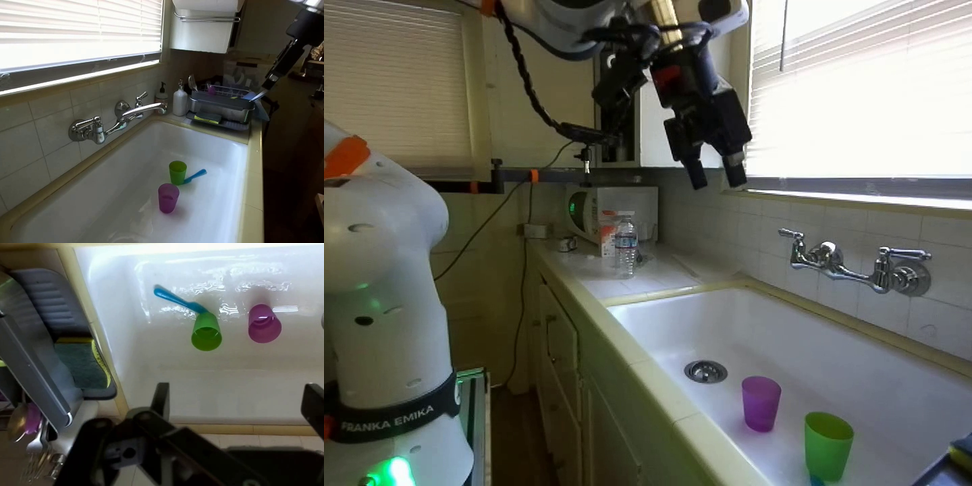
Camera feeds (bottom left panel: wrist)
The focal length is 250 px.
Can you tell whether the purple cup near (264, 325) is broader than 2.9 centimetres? yep
